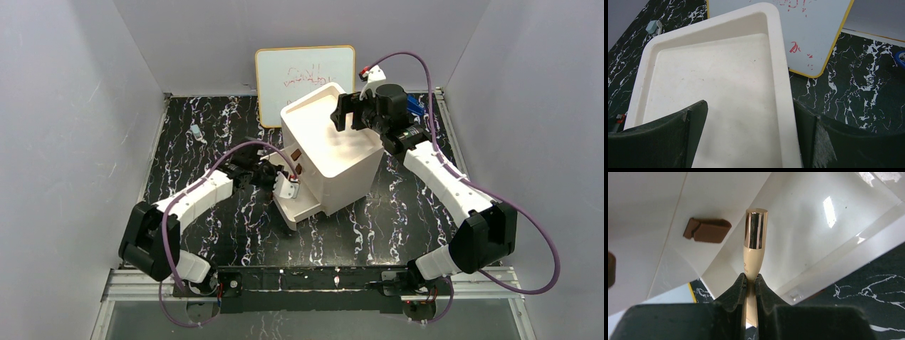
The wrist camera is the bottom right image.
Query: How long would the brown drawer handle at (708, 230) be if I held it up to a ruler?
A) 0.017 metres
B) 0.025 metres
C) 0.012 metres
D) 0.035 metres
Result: D)
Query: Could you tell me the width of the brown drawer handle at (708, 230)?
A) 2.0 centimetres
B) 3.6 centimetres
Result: A)
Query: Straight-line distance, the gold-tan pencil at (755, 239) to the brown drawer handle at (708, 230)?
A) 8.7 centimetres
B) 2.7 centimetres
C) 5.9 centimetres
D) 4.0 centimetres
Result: D)
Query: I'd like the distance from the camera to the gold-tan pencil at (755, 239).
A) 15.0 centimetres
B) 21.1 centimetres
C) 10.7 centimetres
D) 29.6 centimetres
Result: C)
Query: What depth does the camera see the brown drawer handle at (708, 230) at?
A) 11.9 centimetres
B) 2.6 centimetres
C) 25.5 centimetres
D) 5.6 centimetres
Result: A)
